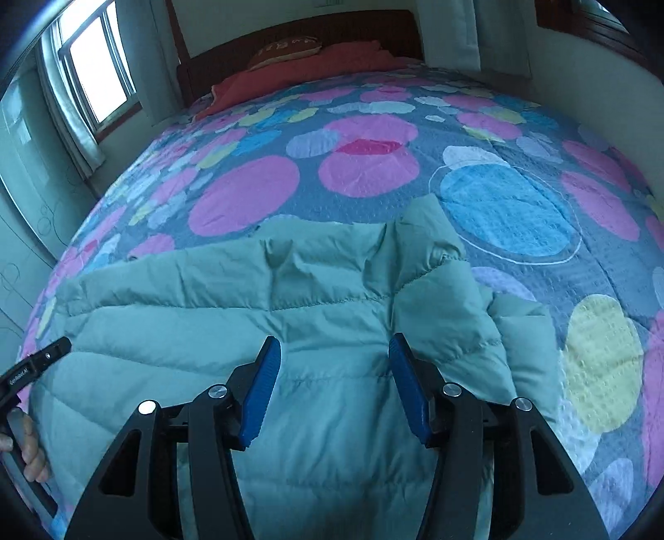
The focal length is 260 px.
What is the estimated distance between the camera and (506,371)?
3.43 inches

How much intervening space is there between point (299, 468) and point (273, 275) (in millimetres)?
111

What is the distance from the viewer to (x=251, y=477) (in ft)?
0.294

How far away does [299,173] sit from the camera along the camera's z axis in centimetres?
29.0

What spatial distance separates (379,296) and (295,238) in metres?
0.063

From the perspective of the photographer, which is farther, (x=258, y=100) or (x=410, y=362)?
(x=258, y=100)

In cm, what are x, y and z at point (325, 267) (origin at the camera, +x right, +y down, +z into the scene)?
(-0.6, -0.6, 15.1)

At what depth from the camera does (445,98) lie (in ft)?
1.434

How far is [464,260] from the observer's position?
5.05 inches

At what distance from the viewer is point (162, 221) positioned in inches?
12.02

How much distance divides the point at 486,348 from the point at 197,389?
0.146 metres

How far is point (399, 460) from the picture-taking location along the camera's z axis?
8.7 cm

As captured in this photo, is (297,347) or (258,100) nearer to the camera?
(297,347)

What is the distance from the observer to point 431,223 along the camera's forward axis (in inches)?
5.56

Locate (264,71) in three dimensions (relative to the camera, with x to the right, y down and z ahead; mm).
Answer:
(-317, -924, 828)

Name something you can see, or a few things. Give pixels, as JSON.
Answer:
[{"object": "window", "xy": [96, 75]}]

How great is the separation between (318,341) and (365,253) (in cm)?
5.9
